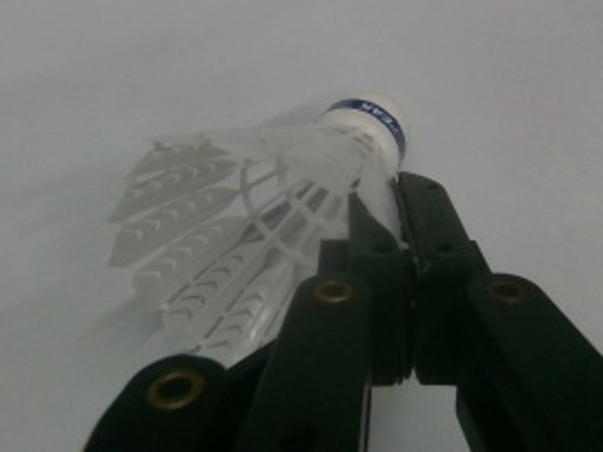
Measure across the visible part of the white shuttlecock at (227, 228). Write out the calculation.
Real size ≈ 8.0 cm
Opposite edges: (142, 299), (385, 98)
Size in pixels = sqrt((385 - 142)^2 + (299 - 98)^2) = 315 px
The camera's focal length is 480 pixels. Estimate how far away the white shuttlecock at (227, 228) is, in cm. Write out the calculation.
Distance = focal length * real size / size in pixels = 480 * 8.0 / 315 = 12.2 cm
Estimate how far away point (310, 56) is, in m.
0.17
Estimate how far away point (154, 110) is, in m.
0.14
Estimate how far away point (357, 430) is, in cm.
4.9
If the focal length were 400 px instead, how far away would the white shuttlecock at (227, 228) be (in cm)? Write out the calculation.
Distance = focal length * real size / size in pixels = 400 * 8.0 / 315 = 10.2 cm
